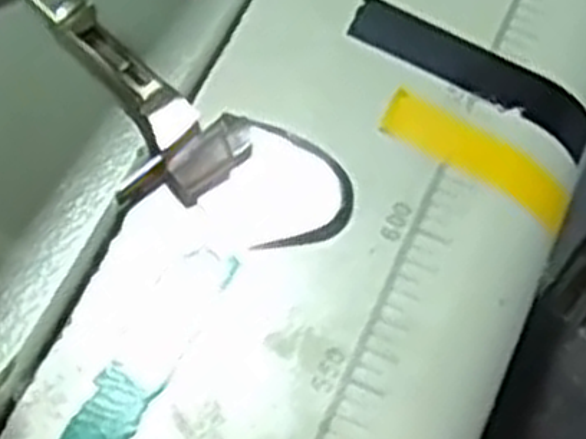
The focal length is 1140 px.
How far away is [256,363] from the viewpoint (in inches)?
11.87

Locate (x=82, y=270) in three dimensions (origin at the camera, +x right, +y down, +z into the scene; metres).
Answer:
(-0.058, 0.014, 0.312)

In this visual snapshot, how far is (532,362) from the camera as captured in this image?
504 mm

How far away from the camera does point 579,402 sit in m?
0.490

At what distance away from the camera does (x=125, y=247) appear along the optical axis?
1.039 ft

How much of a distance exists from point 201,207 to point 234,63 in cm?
4.8

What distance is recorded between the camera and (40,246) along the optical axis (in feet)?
1.020

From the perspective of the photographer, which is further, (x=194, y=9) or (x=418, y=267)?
(x=194, y=9)

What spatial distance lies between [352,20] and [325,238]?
0.076 metres

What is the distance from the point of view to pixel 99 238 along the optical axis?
1.039ft

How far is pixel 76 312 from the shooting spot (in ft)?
1.011

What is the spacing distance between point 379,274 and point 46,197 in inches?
3.78

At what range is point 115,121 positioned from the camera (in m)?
0.330

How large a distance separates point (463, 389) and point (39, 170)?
0.134m

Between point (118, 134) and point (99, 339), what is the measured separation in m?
0.062

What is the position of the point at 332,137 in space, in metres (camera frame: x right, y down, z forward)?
(0.012, -0.024, 0.333)

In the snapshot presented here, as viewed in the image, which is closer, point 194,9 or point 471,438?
point 471,438

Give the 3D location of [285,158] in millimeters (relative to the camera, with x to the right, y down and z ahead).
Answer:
(-2, -18, 329)

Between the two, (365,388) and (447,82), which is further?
(447,82)

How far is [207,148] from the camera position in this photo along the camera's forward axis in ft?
1.055

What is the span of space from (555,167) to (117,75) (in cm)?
13.3
